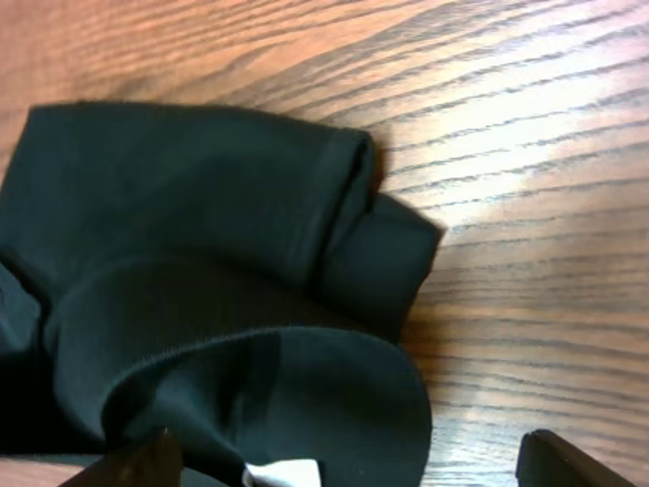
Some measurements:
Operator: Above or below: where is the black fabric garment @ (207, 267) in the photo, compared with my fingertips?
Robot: above
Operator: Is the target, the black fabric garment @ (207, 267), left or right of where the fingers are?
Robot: left
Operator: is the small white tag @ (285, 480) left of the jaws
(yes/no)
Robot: yes
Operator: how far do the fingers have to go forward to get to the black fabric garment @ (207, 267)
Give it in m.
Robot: 0.100 m
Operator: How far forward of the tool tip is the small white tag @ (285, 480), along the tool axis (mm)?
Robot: 66 mm
